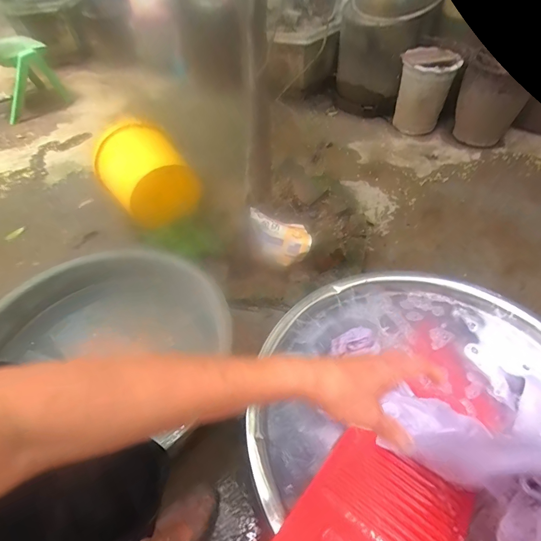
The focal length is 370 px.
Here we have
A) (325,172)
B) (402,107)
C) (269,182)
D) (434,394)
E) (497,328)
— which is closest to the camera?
(434,394)

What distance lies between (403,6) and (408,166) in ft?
1.88

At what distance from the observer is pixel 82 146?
1538 millimetres

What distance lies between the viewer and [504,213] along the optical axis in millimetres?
1233

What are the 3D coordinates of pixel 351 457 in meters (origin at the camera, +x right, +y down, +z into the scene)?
(0.123, 0.284, 0.562)

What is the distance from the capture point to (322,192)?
123.3 centimetres

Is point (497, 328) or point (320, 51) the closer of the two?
point (497, 328)

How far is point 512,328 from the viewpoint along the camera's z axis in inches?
29.48

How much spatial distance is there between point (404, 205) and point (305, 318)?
69.8 centimetres

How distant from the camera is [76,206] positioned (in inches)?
51.40

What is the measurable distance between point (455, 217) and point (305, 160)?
0.56 metres

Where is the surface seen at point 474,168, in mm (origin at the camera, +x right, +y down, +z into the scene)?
(757, -380, 1376)

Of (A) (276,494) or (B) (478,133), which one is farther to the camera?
(B) (478,133)

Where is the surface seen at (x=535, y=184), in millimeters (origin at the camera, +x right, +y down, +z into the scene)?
(933, -305, 1306)

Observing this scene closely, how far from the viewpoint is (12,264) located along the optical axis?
1091mm

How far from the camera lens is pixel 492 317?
30.24 inches

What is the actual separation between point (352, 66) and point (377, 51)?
11.4 cm

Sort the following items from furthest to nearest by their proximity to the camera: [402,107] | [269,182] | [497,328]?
[402,107] → [269,182] → [497,328]

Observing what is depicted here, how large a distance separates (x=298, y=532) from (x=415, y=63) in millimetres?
1451

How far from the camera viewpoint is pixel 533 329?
2.411 feet

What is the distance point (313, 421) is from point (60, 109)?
1.75m

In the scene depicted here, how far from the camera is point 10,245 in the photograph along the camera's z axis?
3.639 feet
